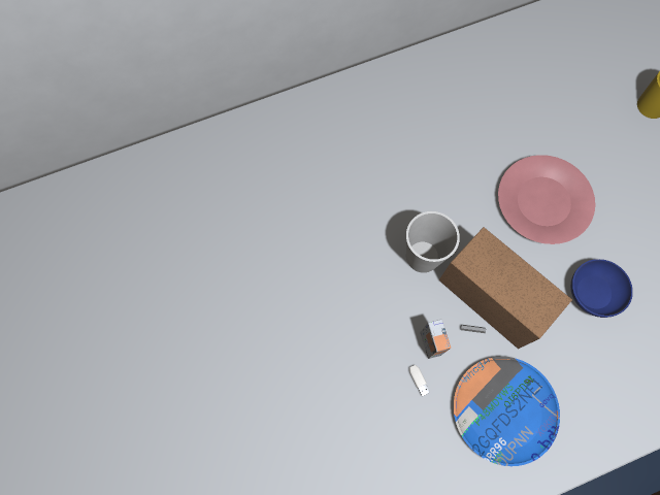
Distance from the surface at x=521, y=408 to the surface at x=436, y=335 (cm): 16.2
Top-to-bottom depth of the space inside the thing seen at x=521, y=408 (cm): 0.9
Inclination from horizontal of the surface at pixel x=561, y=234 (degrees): 15
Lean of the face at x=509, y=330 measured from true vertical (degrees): 0
